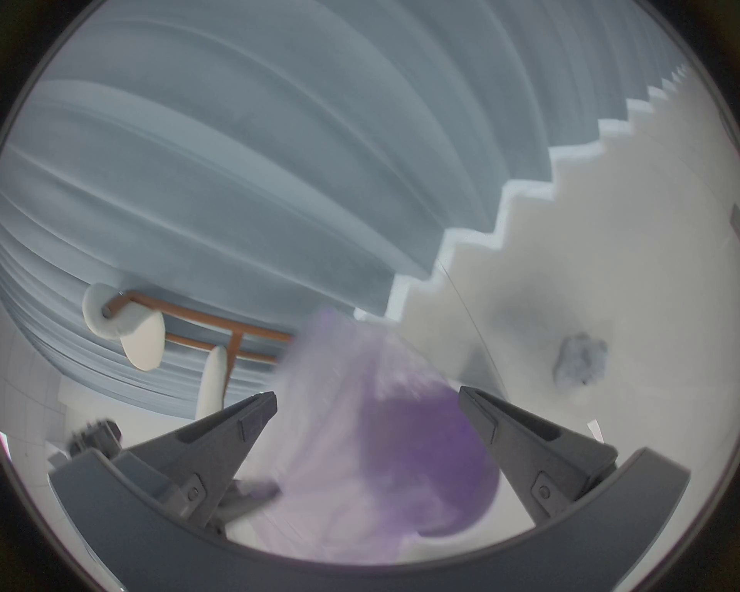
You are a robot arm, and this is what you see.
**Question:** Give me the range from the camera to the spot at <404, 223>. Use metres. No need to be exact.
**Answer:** 0.41 metres

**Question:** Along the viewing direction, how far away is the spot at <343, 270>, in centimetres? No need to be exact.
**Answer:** 48 centimetres

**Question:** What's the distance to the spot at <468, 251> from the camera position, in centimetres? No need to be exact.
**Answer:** 49 centimetres

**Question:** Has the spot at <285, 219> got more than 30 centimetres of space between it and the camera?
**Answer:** yep

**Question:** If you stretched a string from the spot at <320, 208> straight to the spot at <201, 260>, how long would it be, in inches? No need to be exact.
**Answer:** 13 inches

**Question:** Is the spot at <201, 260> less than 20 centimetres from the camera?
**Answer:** nope

